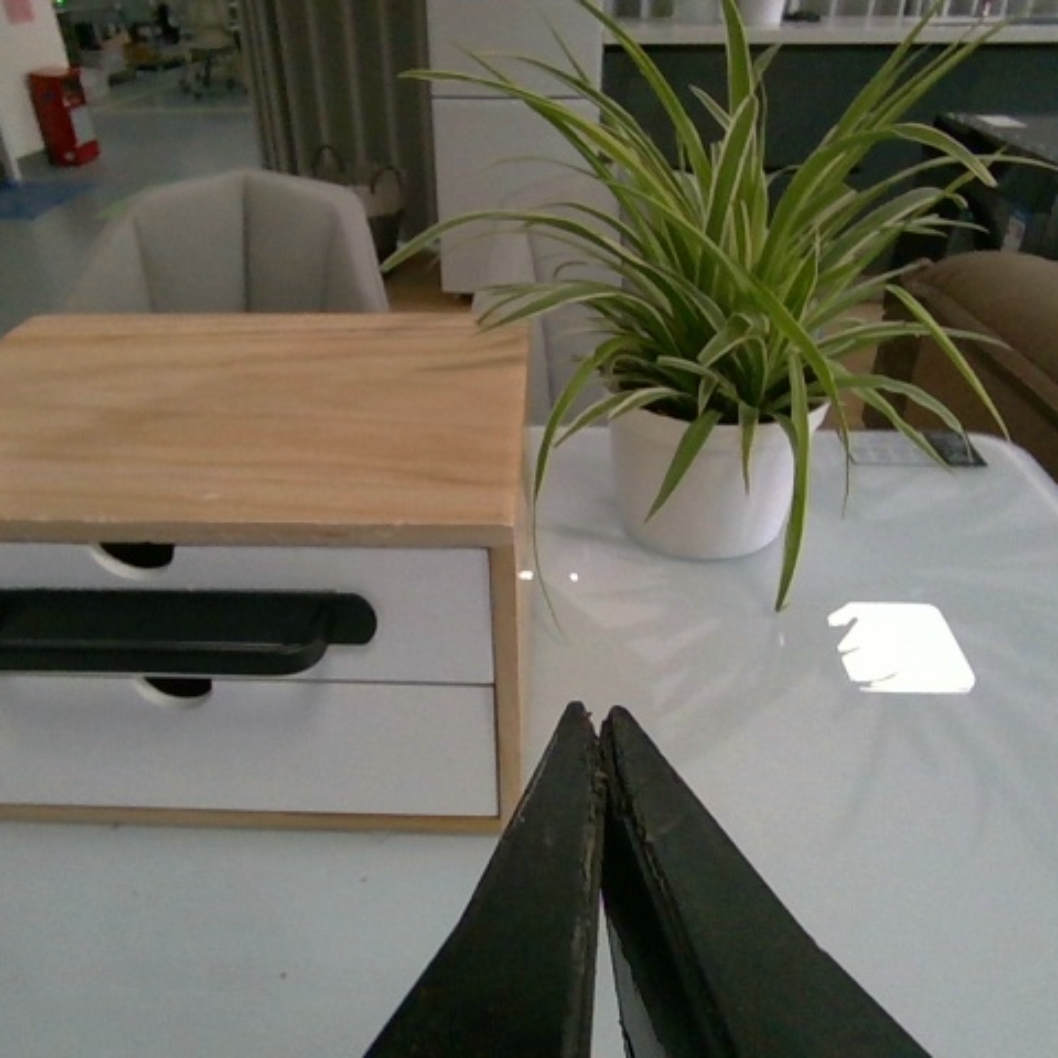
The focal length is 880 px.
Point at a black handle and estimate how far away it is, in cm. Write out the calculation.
Position in the image: (12, 629)
Opposite edges: (158, 670), (159, 590)
Size in the image = sqrt((159 - 158)**2 + (670 - 590)**2) = 80 px
True size ~ 3.7 cm
Distance from the camera = focal length * true size / size in the image = 880 * 3.7 / 80 = 40.7 cm
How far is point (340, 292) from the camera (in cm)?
122.1
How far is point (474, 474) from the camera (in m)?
0.412
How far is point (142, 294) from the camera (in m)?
1.224
